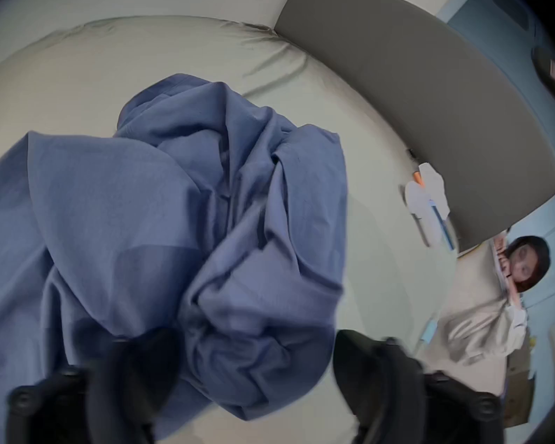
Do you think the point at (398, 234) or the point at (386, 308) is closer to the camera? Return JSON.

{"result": "point at (386, 308)"}

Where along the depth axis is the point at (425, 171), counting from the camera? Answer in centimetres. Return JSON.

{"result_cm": 49.7}

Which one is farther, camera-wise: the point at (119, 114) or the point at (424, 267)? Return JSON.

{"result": "point at (424, 267)"}

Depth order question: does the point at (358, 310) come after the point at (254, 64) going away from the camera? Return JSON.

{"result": false}

